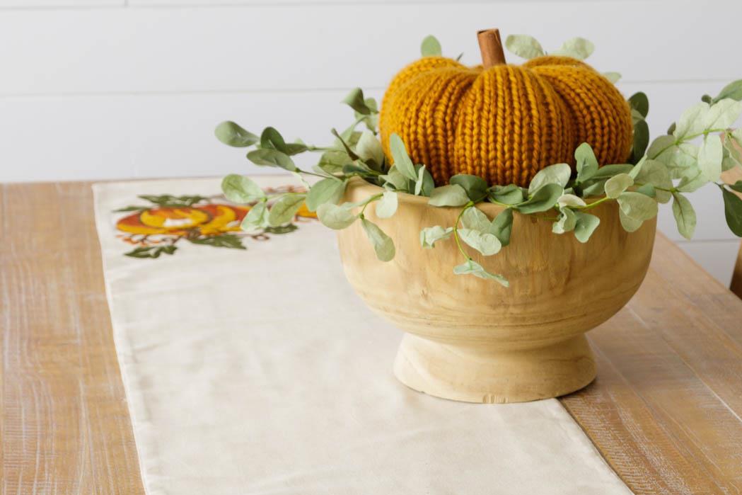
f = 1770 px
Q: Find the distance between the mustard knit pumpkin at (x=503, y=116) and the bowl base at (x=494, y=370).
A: Somewhere around 0.24 meters.
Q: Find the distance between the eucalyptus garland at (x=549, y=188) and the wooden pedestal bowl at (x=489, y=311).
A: Somewhere around 0.13 meters.
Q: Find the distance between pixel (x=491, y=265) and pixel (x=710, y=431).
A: Somewhere around 0.24 meters.
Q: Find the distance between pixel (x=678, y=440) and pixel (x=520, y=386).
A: Somewhere around 0.16 meters.
